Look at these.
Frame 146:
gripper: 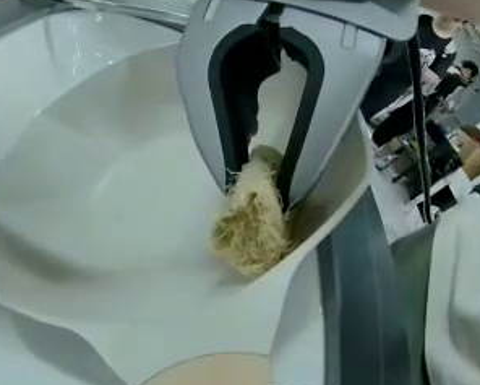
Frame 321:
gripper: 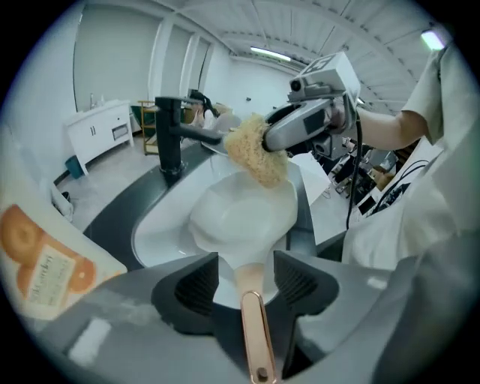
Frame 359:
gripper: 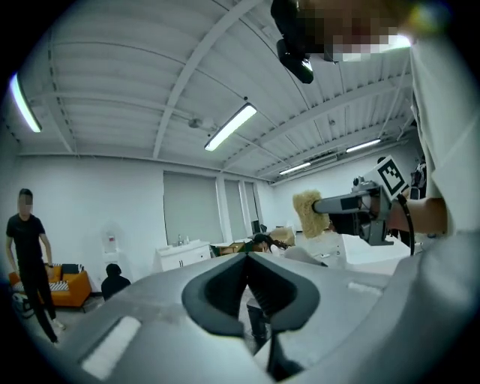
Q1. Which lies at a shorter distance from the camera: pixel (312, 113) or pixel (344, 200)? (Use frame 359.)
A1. Pixel (344, 200).

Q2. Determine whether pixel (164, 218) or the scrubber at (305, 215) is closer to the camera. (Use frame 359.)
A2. The scrubber at (305, 215) is the nearer one.

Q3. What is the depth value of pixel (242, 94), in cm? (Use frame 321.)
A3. Roughly 346.1 cm from the viewpoint.

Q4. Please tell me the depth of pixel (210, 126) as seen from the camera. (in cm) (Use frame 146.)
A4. Depth: 12.8 cm.

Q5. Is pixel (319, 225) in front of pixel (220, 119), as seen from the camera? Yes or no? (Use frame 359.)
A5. yes

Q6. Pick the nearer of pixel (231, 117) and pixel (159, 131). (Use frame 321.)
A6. The closer one is pixel (159, 131).

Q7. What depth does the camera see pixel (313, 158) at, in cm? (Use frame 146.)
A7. Its depth is about 12.1 cm.

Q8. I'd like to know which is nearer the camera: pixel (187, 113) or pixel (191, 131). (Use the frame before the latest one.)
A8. Pixel (191, 131), by the look of it.

